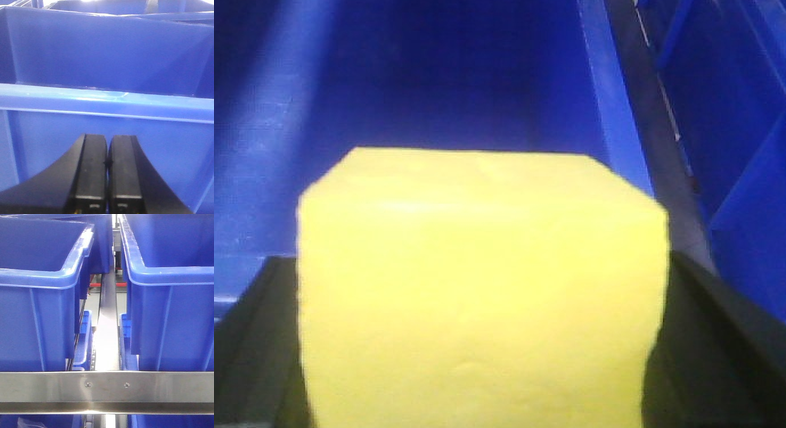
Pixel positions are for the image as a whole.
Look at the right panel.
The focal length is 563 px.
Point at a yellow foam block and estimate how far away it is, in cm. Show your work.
Location: (482, 295)
Opposite edges: (298, 289), (665, 289)
Span in the image = 665 − 298 = 367 px
True span ≈ 5.0 cm
Distance from the camera = focal length × true span ÷ span in the image = 563 × 5.0 ÷ 367 = 7.7 cm
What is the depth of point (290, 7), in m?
0.573
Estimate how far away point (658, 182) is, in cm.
41.6
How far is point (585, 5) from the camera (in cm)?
35.1
